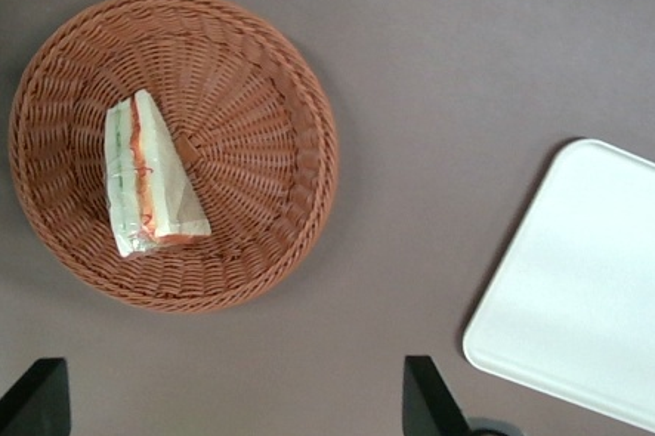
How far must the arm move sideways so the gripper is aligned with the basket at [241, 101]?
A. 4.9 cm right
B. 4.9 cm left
B.
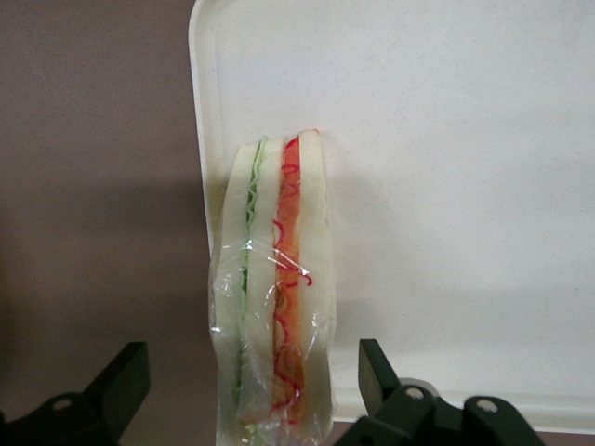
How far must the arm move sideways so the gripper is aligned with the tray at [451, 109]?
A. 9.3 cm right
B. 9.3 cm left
A.
